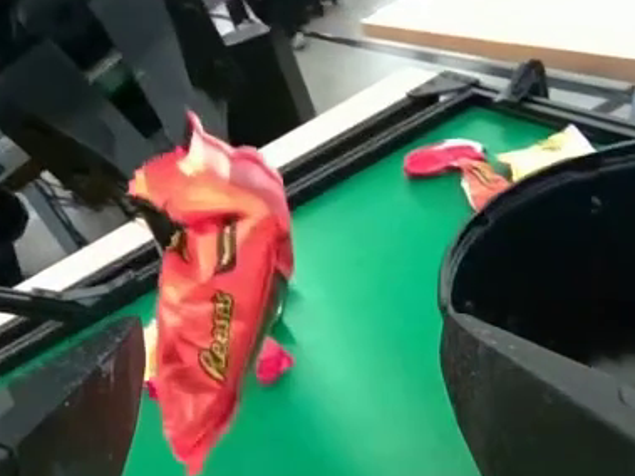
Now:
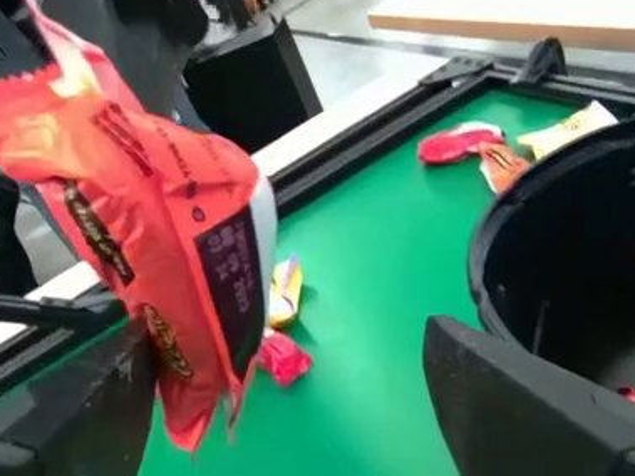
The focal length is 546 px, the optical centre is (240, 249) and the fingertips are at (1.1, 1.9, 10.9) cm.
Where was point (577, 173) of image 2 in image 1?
[539, 200]
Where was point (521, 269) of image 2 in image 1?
[490, 285]
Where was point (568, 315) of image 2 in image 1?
[533, 328]
